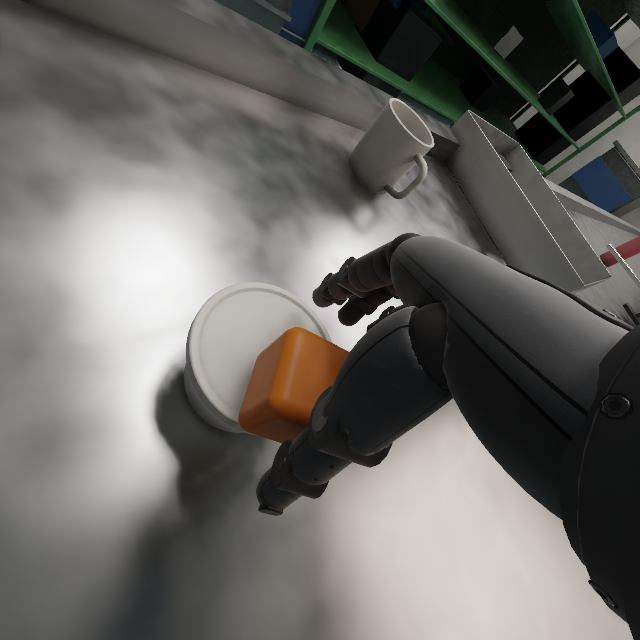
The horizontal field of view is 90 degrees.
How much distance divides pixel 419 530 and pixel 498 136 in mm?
1020

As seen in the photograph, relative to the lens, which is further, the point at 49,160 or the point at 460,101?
the point at 460,101

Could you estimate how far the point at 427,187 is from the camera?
65.7 cm

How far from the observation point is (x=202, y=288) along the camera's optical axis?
26.6 cm

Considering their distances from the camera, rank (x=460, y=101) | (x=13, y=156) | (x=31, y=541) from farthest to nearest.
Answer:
(x=460, y=101), (x=13, y=156), (x=31, y=541)

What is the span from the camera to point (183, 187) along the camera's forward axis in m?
0.301

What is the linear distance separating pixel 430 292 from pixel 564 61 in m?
7.493

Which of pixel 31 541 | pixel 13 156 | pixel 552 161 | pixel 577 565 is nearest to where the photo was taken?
pixel 31 541

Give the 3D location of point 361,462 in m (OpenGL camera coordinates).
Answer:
(0.014, -0.049, -0.109)

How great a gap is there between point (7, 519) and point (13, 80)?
1.045 feet

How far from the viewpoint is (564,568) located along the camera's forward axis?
0.371m

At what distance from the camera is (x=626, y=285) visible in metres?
1.625

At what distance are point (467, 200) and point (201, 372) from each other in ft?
2.614

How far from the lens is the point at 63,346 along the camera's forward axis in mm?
195

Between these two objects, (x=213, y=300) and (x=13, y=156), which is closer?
(x=213, y=300)

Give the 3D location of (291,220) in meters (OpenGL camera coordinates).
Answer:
(-0.033, 0.116, -0.368)

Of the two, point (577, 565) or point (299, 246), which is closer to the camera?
point (299, 246)

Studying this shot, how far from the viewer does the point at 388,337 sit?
8.8 cm

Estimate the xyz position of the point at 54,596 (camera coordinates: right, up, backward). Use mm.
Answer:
(-127, -132, -151)

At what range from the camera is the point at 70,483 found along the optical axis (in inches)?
6.72

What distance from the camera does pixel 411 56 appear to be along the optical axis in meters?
2.646

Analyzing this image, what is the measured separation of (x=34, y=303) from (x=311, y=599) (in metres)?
0.262

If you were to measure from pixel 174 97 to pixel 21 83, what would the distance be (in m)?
0.135
